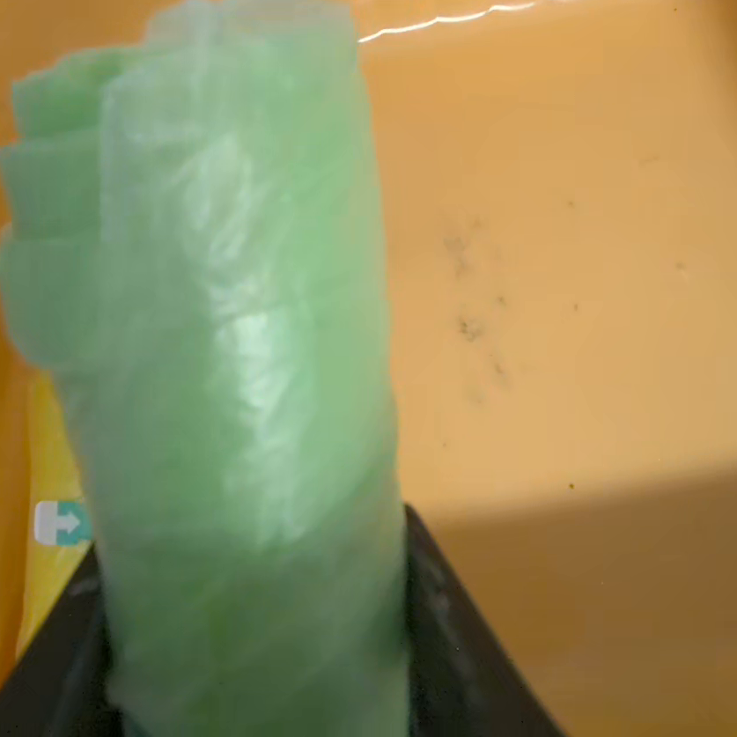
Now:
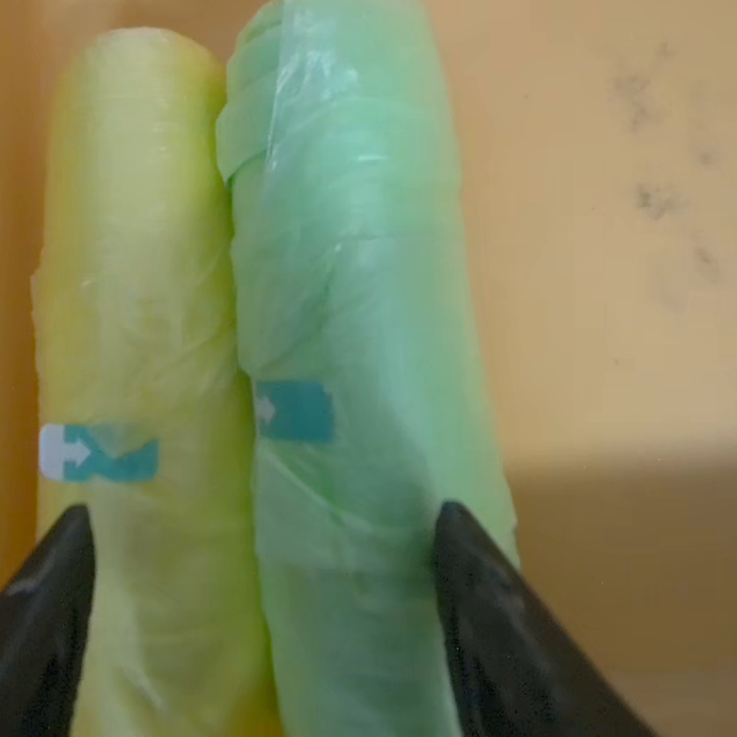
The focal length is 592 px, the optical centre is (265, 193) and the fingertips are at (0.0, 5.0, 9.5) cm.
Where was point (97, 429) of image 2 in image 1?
[83, 504]
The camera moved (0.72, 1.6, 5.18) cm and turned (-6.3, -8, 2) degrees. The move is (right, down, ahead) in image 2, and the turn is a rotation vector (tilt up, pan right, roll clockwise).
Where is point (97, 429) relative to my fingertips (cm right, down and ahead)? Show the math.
In image 1: (83, 504)
Lens distortion: small
Corrected for the turn = (83, 504) rotated by (6.3, 8, -2) degrees = (186, 422)
Disparity in x = 186 − 97 = 89 px
Pixels from centre = 186 − 265 = -79 px
Depth = (focal length × move right − pixels from centre × move ahead) ÷ disparity = (592 × 0.72 − (-79) × 5.18) ÷ 89 = (426.24 − (-409.22)) ÷ 89 = 835.46 ÷ 89 = 9.4 cm
Right of the camera ≈ -2.7 cm
Down from the camera ≈ 3.5 cm
From the fingertips = (right, down, depth) − fingertips = (-2.7, 3.5, 9.4) − (0.0, 5.0, 9.5) = (-2.7, -1.5, -0.1) cm
Is that point where the fingertips would close? maybe
